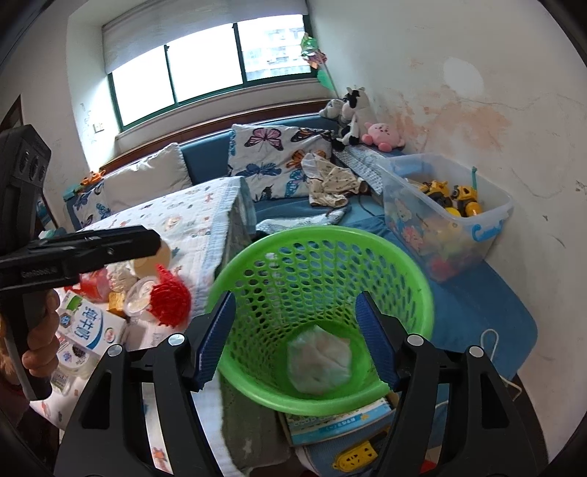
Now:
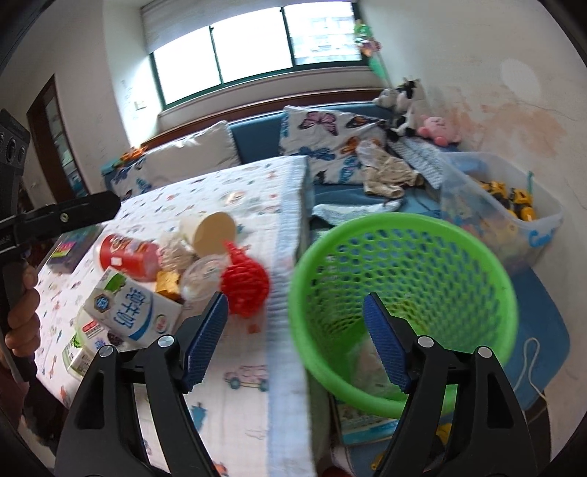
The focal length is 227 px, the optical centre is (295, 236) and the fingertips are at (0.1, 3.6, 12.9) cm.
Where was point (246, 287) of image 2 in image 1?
[168, 302]
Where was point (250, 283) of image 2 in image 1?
[171, 298]
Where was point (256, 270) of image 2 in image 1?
[177, 287]
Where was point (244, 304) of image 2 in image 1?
[167, 316]
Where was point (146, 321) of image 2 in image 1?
[98, 334]
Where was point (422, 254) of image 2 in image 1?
[342, 262]
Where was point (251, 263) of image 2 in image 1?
[173, 281]
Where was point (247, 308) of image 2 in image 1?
[170, 319]
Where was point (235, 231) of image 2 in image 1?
[171, 254]
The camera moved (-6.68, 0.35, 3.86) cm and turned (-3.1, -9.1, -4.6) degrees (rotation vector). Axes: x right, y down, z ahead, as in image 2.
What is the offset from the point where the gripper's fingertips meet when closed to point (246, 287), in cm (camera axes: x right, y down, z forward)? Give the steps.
In image 1: (168, 302)
Lens distortion: too large to triangulate
Estimated depth ~ 20.9 cm
Right of the camera ~ -4.7 cm
Down from the camera ~ 4.8 cm
From the fingertips = (right, down, depth) - fingertips = (-4.7, 4.8, 20.9) - (0.1, 3.6, 12.9) = (-4.8, 1.2, 8.0) cm
Would closing now pinch that exact spot? no
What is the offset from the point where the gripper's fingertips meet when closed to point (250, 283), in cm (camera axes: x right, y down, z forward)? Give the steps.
In image 1: (171, 298)
Lens distortion: too large to triangulate
Estimated depth ~ 21.1 cm
Right of the camera = (x - centre x) * depth / focal length = (250 - 295) * 21.1 / 227 = -4.2 cm
Down from the camera = (y - centre y) * depth / focal length = (283 - 236) * 21.1 / 227 = 4.4 cm
From the fingertips = (right, down, depth) - fingertips = (-4.2, 4.4, 21.1) - (0.1, 3.6, 12.9) = (-4.3, 0.8, 8.2) cm
Would closing now pinch that exact spot? no
